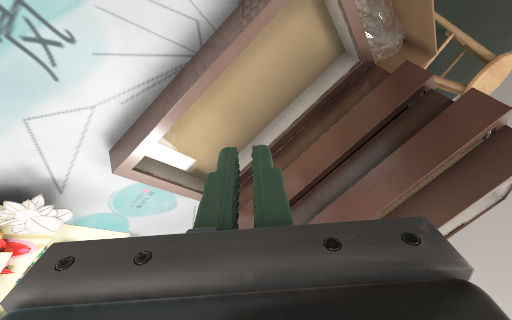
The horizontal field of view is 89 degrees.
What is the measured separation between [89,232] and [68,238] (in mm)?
28

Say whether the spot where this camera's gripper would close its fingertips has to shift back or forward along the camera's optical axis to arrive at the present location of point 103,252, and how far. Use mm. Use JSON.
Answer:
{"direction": "back", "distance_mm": 92}

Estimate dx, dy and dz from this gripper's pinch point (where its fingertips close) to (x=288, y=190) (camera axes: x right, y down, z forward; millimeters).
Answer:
(52, 42, 202)

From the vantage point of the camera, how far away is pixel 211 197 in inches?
4.46

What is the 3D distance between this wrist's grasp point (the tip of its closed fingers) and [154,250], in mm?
98

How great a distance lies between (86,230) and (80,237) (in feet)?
0.058

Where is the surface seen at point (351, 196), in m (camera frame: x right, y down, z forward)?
(0.113, 0.043, 0.311)

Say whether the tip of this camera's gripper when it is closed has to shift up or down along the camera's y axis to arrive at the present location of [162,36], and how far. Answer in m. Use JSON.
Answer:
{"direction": "up", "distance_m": 0.127}

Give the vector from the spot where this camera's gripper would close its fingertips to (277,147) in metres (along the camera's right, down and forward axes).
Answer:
(0.040, -0.020, 0.244)

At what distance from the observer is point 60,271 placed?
6.7 cm

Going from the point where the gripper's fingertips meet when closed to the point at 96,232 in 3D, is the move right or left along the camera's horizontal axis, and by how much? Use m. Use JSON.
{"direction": "left", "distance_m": 0.247}

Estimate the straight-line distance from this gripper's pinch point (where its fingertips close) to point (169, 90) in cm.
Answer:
18.1

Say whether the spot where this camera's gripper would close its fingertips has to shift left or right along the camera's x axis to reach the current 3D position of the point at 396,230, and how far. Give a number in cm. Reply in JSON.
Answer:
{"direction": "right", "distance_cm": 4.5}

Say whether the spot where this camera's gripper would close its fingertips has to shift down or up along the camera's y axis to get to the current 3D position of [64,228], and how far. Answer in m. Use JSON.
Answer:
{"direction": "down", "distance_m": 0.100}

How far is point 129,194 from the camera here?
1.296 feet

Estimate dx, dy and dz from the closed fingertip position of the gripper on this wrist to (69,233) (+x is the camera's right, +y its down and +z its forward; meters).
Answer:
(-0.273, 0.110, 0.230)

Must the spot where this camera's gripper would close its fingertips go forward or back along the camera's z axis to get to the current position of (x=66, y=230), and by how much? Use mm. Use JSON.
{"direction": "forward", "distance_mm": 223}

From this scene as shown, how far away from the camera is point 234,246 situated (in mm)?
71

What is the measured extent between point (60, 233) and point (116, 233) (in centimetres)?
7.8

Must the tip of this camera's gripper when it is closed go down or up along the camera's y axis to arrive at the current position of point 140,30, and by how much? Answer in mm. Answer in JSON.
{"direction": "up", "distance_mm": 127}
